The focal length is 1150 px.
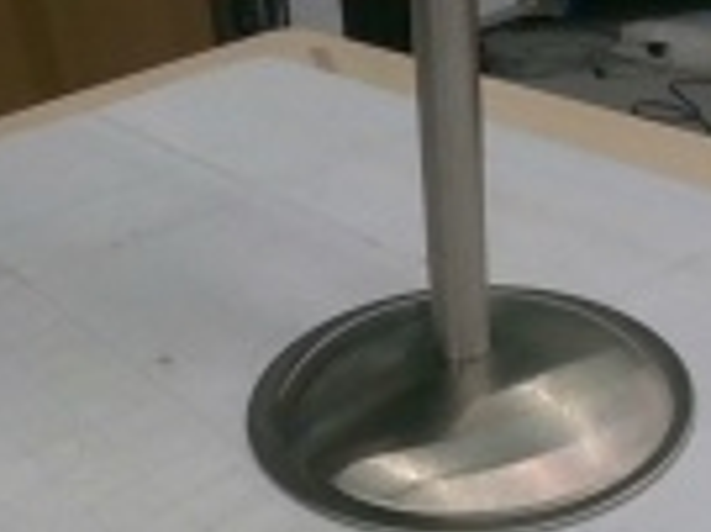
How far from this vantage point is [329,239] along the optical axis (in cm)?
51.6

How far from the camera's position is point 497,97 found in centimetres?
68.0

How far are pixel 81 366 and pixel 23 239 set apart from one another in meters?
0.139

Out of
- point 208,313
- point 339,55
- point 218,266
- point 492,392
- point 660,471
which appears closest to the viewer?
point 660,471

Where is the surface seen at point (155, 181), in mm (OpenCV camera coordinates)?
(-105, -43, 598)

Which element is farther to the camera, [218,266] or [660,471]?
[218,266]

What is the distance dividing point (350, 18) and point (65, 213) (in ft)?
3.531

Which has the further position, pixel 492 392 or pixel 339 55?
pixel 339 55

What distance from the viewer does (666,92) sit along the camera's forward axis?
2.517m

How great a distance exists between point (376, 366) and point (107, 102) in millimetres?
409

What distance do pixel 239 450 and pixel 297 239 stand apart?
0.529 ft

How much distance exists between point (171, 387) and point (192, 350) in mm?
26

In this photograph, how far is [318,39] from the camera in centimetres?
83.0

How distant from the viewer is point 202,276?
19.42 inches

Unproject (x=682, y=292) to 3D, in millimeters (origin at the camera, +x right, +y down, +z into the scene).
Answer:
(123, 11, 442)

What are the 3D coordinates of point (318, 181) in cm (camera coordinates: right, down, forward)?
(-1.9, -4.1, 57.4)

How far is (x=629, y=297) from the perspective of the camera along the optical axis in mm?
440

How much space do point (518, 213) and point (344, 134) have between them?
14.6 cm

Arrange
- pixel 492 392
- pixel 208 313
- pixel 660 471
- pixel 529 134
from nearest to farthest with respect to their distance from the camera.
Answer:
pixel 660 471
pixel 492 392
pixel 208 313
pixel 529 134

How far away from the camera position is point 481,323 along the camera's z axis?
1.242ft

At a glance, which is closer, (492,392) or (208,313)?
(492,392)

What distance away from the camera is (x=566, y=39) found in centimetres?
291.5

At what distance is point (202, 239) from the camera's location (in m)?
0.530
